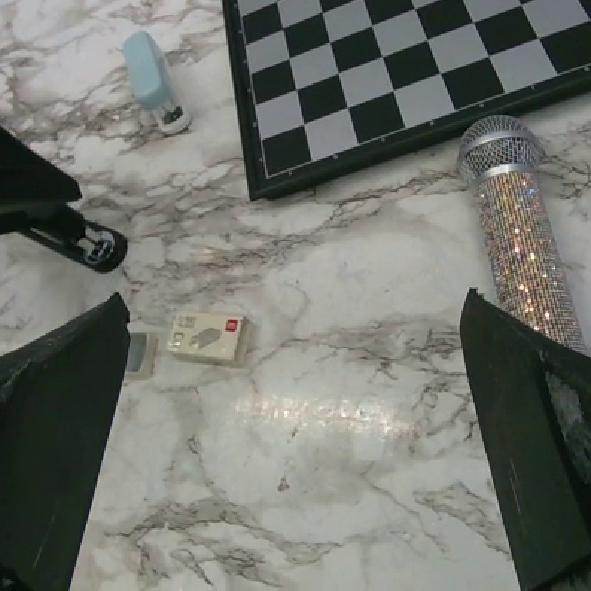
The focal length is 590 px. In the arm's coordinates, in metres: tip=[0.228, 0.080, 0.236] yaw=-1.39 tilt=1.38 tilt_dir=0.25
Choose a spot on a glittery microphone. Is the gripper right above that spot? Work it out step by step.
Glittery microphone: at (499, 155)
Where the gripper would land: (432, 445)
Error right in the picture ≈ 0.063 m
Error up in the picture ≈ 0.157 m
Picture right, in the arm's axes = (cos(yaw), sin(yaw)) = (cos(-1.39), sin(-1.39)) = (0.180, -0.984)
Picture up, in the arm's axes = (-sin(yaw), cos(yaw)) = (0.984, 0.180)
Move = error right * picture right + error up * picture up = 0.063 * (0.180, -0.984) + 0.157 * (0.984, 0.180) = (0.166, -0.034) m
New position = tip + move = (0.228, 0.080) + (0.166, -0.034) = (0.394, 0.046) m
Distance to move = sqrt(0.166^2 + (-0.034)^2) = 0.169 m
Lined up (within 0.02 m)? 0.169 >= 0.02, so no
